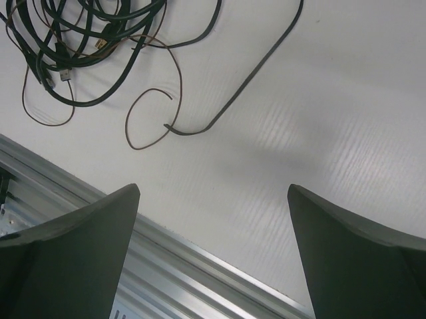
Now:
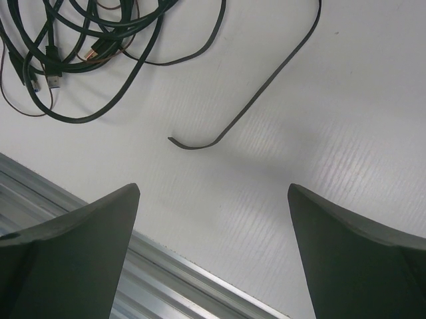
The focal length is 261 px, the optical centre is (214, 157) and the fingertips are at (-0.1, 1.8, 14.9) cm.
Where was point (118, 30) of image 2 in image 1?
[117, 30]
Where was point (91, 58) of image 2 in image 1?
[95, 51]
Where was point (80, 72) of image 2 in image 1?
[87, 64]
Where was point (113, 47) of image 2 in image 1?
[111, 44]
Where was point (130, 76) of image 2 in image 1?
[130, 64]
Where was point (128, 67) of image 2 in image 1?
[127, 56]
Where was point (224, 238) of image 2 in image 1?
[230, 223]
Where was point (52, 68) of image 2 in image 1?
[62, 64]
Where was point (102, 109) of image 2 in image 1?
[105, 94]
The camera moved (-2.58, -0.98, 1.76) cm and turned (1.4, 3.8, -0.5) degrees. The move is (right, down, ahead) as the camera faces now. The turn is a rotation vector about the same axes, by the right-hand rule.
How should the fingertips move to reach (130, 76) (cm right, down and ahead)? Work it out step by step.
Match in image 1: (130, 64)
Lens distortion: small
With the camera's turn undone = (130, 64) rotated by (-1.4, -3.8, 0.5) degrees = (112, 68)
Disparity in x = 112 - 130 = -18 px
Pixels from centre = 112 - 214 = -102 px
Depth = (focal length * move right - pixels from centre * move ahead) / disparity = (261 * (-2.58) - (-102) * 1.76) / (-18) = (-673.38 - (-179.52)) / (-18) = -493.86 / (-18) = 27.4 cm
Right of the camera = (x - centre x) * depth / focal length = (130 - 214) * 27.4 / 261 = -8.8 cm
Down from the camera = (y - centre y) * depth / focal length = (76 - 157) * 27.4 / 261 = -8.5 cm
From the fingertips = (right, down, depth) - fingertips = (-8.8, -8.5, 27.4) - (-0.1, 1.8, 14.9) = (-8.7, -10.3, 12.5) cm
Between the fingers? no
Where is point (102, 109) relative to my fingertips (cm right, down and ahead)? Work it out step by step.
Match in image 1: (105, 94)
Lens distortion: small
With the camera's turn undone = (105, 94) rotated by (-1.4, -3.8, 0.5) degrees = (85, 98)
Disparity in x = 85 - 102 = -17 px
Pixels from centre = 85 - 214 = -129 px
Depth = (focal length * move right - pixels from centre * move ahead) / disparity = (261 * (-2.58) - (-129) * 1.76) / (-17) = (-673.38 - (-227.04)) / (-17) = -446.34 / (-17) = 26.3 cm
Right of the camera = (x - centre x) * depth / focal length = (102 - 214) * 26.3 / 261 = -11.3 cm
Down from the camera = (y - centre y) * depth / focal length = (109 - 157) * 26.3 / 261 = -4.8 cm
From the fingertips = (right, down, depth) - fingertips = (-11.3, -4.8, 26.3) - (-0.1, 1.8, 14.9) = (-11.2, -6.6, 11.4) cm
Between the fingers? no
